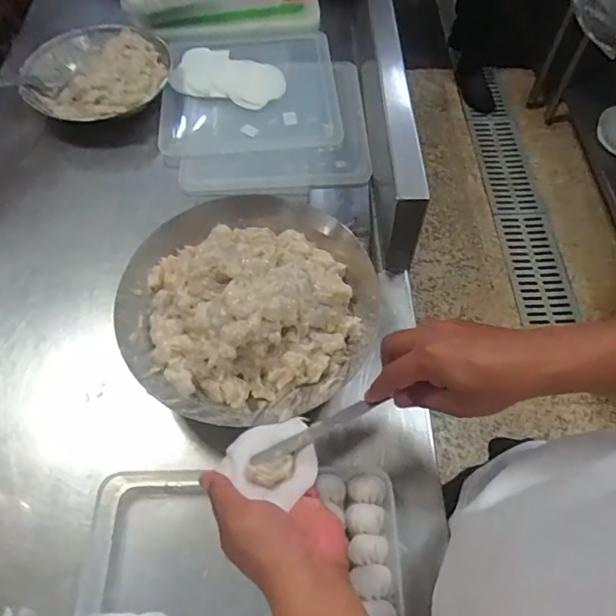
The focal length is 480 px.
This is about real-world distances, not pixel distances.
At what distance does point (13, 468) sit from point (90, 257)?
0.931ft

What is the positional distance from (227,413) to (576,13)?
1.68 metres

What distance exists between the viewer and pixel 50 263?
0.66 m

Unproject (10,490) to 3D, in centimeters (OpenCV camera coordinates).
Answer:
(-32.1, 19.8, 52.0)

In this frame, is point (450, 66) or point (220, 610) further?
point (450, 66)

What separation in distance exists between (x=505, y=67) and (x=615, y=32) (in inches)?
27.65

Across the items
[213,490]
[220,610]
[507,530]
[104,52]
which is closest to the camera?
[507,530]

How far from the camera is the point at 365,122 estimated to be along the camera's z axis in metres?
0.79

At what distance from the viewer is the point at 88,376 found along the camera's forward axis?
592mm

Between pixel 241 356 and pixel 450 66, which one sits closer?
pixel 241 356

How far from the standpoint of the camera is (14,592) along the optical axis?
477 millimetres

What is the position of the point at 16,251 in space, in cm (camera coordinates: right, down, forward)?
(-40.1, -7.8, 66.1)

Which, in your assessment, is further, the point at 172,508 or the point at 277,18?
the point at 277,18

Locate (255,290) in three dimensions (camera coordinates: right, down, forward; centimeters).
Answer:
(-5.7, -1.9, 52.4)

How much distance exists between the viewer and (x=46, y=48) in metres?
0.84

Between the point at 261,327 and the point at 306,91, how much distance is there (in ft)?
1.69

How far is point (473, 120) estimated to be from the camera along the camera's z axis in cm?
196.4

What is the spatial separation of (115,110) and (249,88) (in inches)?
8.76

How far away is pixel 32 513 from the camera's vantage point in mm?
510

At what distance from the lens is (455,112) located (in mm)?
2000

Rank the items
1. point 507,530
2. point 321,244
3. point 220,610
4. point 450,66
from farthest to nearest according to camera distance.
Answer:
point 450,66
point 321,244
point 220,610
point 507,530

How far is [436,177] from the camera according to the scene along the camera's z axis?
183.8 cm

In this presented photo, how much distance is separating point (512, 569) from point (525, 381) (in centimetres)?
13.9
